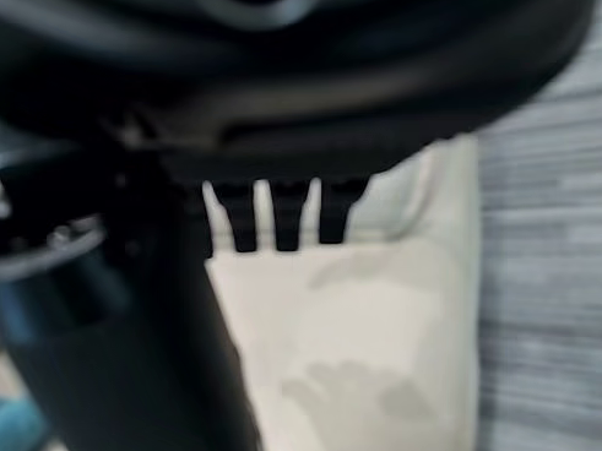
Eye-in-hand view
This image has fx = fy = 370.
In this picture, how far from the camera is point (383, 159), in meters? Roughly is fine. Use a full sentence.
Looking through the camera, point (383, 159) is about 0.07 m away.
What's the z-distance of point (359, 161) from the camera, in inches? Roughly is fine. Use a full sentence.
The estimated depth of point (359, 161) from the camera is 3 in.
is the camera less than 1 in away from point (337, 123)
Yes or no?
No
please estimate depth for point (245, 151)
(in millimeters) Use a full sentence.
The depth of point (245, 151) is 62 mm.
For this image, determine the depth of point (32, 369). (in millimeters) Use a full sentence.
The distance between the lens and point (32, 369) is 57 mm.
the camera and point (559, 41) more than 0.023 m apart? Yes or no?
Yes
